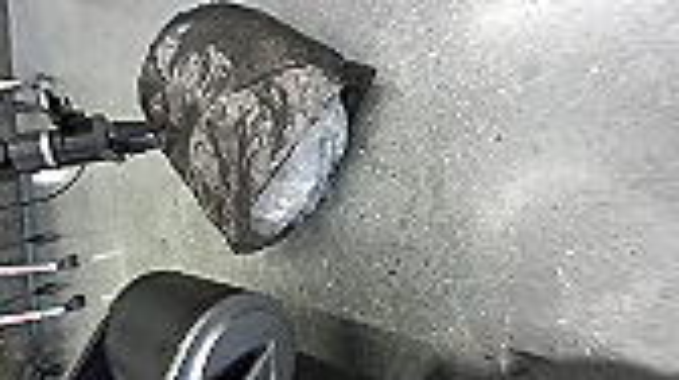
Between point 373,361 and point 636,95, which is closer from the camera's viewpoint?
point 636,95

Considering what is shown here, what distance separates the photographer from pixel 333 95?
0.45 m

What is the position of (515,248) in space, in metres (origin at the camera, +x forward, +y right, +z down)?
(0.421, 0.204, 0.068)

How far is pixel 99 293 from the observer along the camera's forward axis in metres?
1.37

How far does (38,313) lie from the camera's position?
58.23 inches

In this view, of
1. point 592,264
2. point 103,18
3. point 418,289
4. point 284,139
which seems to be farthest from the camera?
point 103,18

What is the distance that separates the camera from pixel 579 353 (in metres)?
0.39

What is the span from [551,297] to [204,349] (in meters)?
0.36

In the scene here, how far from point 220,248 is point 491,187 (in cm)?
60.3

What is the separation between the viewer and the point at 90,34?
1.26 metres

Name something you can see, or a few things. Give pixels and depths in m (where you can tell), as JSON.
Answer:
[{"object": "pale band", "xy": [46, 151]}, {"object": "grey-rimmed cap", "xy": [248, 349], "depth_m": 0.312}, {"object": "rounded black housing", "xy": [151, 317], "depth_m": 0.359}]

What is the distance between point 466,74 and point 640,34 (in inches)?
6.44

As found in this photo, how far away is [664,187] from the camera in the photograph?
336 mm

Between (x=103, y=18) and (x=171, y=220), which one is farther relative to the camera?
(x=103, y=18)

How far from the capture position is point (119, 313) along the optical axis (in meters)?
0.39

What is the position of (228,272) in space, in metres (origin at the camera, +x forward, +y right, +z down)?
(0.801, -0.242, 0.183)

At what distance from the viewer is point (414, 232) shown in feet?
1.65

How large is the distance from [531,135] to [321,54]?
0.27 metres
